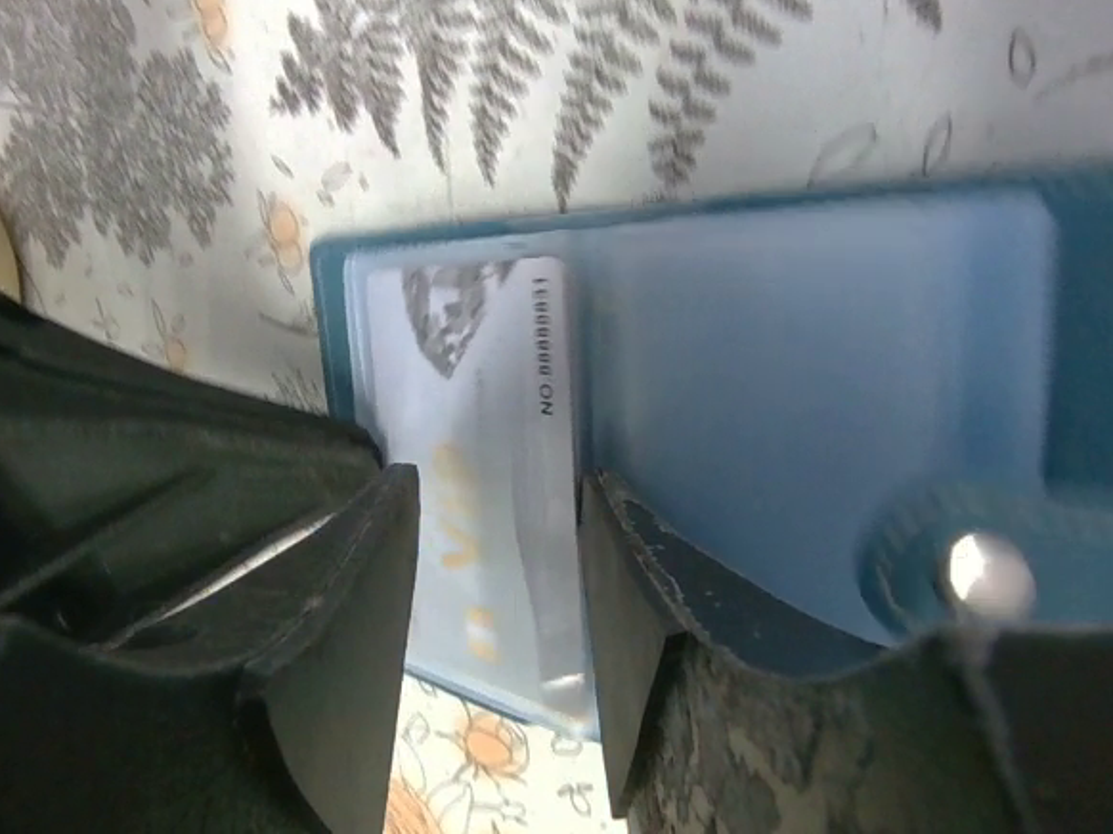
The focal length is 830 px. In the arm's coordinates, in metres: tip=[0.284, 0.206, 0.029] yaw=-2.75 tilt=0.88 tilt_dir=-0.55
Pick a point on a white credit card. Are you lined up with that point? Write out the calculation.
White credit card: at (467, 393)
Going straight down, the gripper lands at: (528, 472)
Gap right in the picture: about -0.014 m
Gap up in the picture: about 0.014 m
Picture right, in the arm's axes = (cos(yaw), sin(yaw)) = (cos(-2.75), sin(-2.75)) = (-0.924, -0.382)
Picture up, in the arm's axes = (-sin(yaw), cos(yaw)) = (0.382, -0.924)
Move = gap right * picture right + gap up * picture up = -0.014 * (-0.924, -0.382) + 0.014 * (0.382, -0.924) = (0.018, -0.008) m
Target = tip + move = (0.284, 0.206) + (0.018, -0.008) = (0.302, 0.198) m
Length of the move = sqrt(0.018^2 + (-0.008)^2) = 0.01970 m
Lined up (within 0.02 m)? 0.01970 < 0.02, so yes
